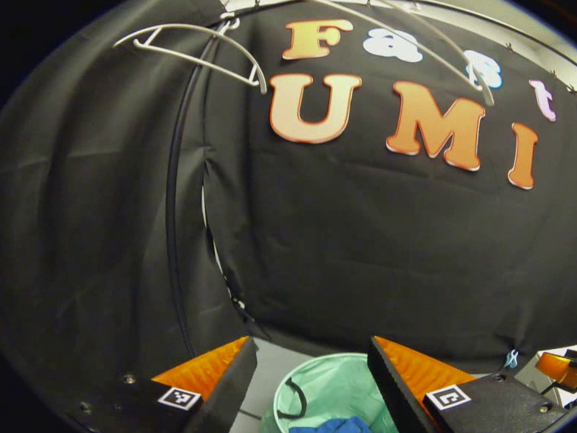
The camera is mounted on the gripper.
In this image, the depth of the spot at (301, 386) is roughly forty-five centimetres.
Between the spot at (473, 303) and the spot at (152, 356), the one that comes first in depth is the spot at (152, 356).
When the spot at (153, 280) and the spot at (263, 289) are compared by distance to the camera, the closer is the spot at (153, 280).
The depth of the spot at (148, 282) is sixty-seven centimetres.
